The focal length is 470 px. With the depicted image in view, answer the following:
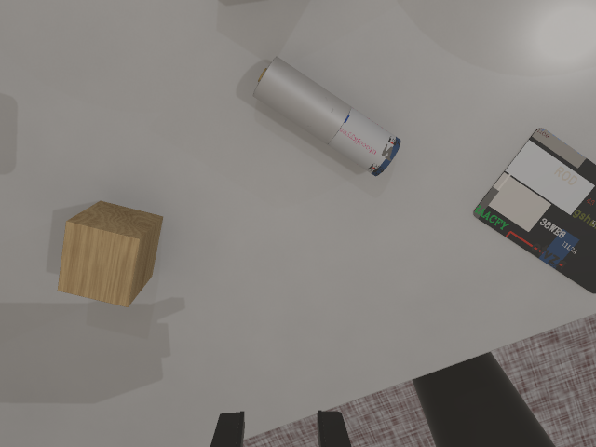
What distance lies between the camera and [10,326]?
27.0 centimetres

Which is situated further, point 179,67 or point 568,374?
point 568,374

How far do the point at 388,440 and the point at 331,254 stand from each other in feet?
3.302

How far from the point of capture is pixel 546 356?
1041 mm

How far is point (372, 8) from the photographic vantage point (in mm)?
219

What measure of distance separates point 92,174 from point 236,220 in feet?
0.252

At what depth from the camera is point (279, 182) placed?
24.3 cm

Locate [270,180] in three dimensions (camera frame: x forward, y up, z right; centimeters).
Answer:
(24.3, 2.2, -1.4)

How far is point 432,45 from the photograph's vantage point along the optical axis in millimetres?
223

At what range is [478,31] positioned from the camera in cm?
22.1

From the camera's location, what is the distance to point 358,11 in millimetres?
219

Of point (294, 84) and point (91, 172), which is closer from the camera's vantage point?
point (294, 84)

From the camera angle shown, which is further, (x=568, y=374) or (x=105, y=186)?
(x=568, y=374)

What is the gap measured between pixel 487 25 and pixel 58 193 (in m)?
0.228

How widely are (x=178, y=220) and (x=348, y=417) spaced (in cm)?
97.4

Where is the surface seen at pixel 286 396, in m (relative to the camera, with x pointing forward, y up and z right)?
(0.281, -0.102, -0.007)

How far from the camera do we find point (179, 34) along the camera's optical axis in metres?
0.223
